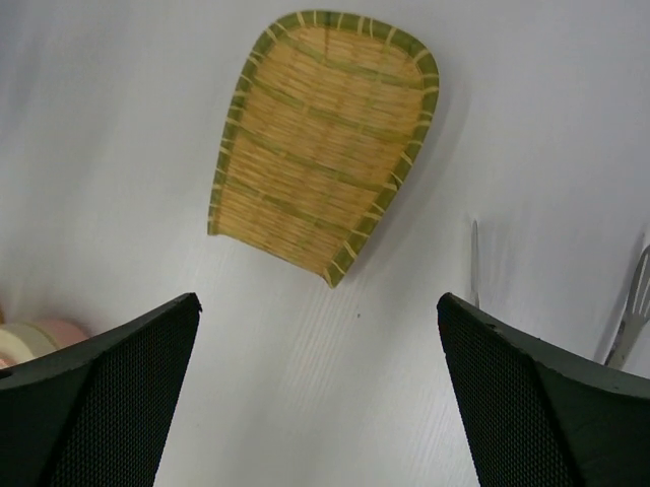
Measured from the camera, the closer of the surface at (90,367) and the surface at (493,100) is the surface at (90,367).
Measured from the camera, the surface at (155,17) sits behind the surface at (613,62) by 10.4 centimetres.
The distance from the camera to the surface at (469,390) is 11.8 centimetres.
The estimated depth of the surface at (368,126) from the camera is 33.9 centimetres.
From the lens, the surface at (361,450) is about 33.6 centimetres away.
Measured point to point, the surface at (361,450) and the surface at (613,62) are 37.2 centimetres apart.
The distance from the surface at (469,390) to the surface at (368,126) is 26.5 centimetres.
